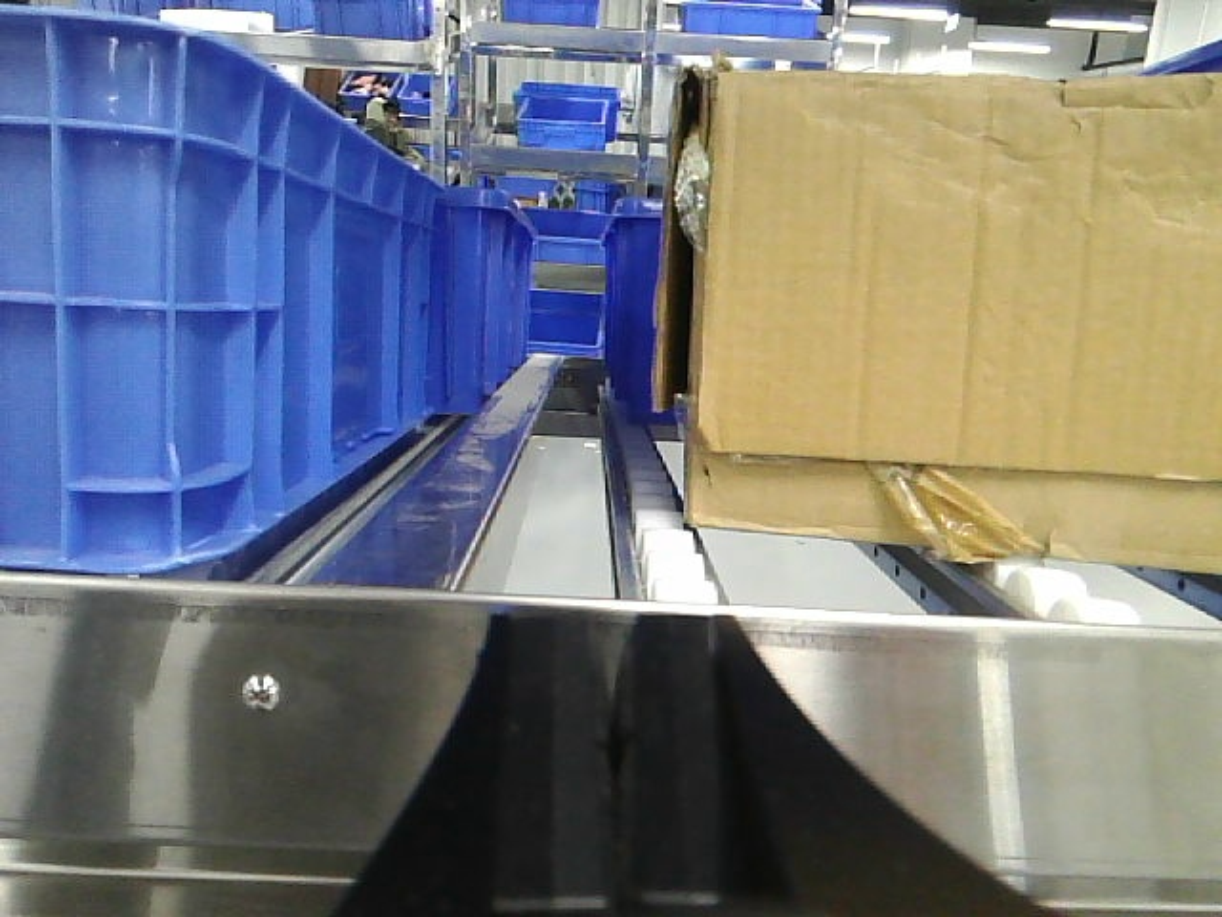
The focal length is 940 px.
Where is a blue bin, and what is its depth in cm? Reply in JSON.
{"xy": [214, 291], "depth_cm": 30.2}
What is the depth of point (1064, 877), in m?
0.246
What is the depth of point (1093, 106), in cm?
37.1
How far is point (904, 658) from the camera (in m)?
0.245
